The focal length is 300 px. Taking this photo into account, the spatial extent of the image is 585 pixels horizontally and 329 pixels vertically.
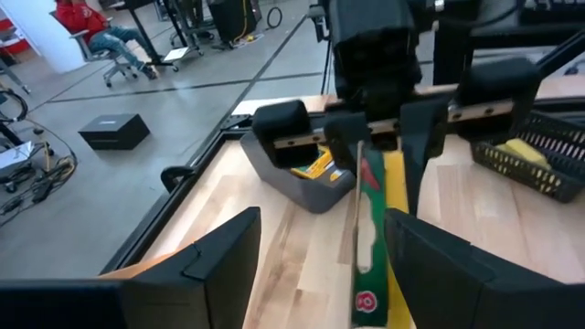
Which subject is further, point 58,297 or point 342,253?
point 342,253

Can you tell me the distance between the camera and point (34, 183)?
2.450m

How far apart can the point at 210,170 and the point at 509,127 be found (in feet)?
1.736

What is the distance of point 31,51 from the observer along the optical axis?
477.3cm

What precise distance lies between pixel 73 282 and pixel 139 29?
451.9 cm

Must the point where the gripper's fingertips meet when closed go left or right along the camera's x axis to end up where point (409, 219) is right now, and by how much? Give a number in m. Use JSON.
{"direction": "right", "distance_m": 0.026}

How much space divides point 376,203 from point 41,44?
5.861 m

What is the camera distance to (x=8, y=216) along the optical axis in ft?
7.327

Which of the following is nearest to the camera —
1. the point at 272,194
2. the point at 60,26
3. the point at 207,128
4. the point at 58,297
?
the point at 58,297

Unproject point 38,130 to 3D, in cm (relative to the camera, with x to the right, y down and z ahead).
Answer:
(-259.1, -37.5, 295.8)

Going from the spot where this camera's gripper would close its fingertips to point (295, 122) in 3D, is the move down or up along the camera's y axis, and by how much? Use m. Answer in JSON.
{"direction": "up", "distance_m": 0.052}

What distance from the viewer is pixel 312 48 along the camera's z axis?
11.092ft

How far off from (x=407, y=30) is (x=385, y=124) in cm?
6.5

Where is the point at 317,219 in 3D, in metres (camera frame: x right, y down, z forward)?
(0.035, 0.081, 0.455)

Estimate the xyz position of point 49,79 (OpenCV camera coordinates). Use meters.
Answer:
(-4.011, -1.443, 4.785)

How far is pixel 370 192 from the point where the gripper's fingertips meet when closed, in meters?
0.031

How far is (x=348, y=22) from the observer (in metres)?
0.181

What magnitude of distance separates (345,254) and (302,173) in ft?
0.475

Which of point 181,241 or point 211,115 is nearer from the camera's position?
point 181,241

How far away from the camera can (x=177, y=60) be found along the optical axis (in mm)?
4128

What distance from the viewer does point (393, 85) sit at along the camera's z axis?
0.207m

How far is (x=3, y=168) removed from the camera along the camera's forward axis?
8.194ft

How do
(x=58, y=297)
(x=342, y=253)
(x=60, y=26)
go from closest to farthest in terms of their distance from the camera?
1. (x=58, y=297)
2. (x=342, y=253)
3. (x=60, y=26)

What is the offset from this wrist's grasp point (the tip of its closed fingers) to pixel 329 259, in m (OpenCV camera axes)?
(0.036, 0.105, 0.290)

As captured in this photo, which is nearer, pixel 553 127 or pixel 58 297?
pixel 58 297

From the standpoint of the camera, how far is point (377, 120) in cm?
21.9

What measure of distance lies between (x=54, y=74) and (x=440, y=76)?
20.271 feet
